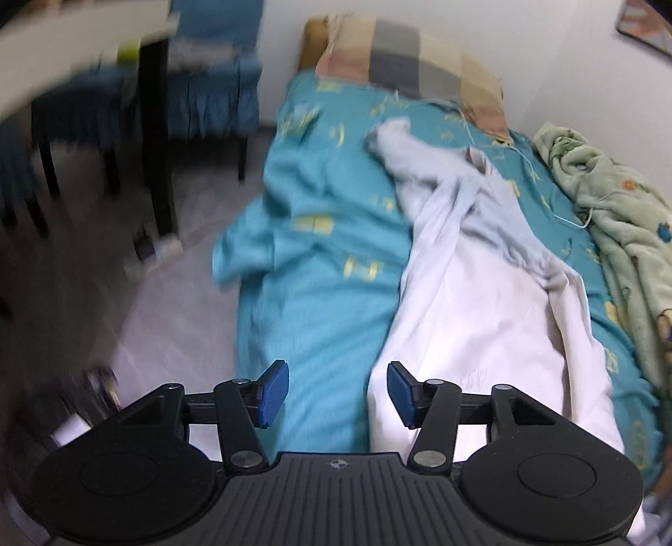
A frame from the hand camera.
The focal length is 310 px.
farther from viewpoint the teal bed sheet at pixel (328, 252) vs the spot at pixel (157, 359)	The spot at pixel (157, 359).
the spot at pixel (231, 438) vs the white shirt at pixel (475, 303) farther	The white shirt at pixel (475, 303).
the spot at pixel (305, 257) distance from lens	0.319 metres.
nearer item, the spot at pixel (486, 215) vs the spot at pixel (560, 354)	The spot at pixel (560, 354).
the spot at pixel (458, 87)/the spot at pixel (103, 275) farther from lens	The spot at pixel (458, 87).
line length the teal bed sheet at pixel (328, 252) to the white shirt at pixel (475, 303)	0.156 metres.
